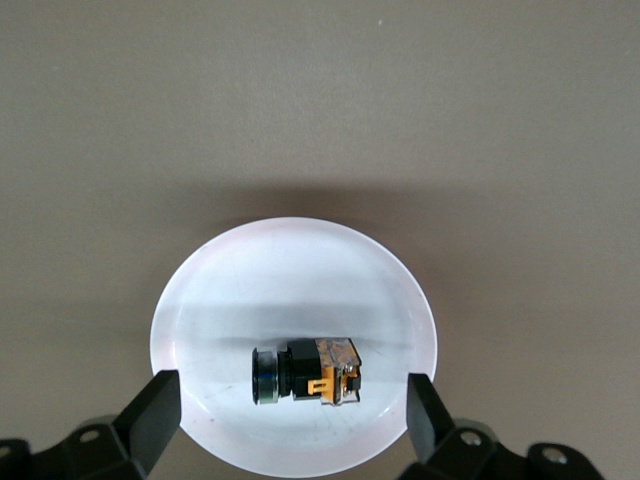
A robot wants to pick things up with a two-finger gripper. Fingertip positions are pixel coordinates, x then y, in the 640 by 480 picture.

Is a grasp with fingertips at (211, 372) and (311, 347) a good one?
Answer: No

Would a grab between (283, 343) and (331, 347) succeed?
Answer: No

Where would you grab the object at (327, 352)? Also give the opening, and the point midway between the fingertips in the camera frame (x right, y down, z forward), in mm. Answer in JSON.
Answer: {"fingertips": [[296, 405], [348, 312]], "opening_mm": 77, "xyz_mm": [0, 80, 260]}

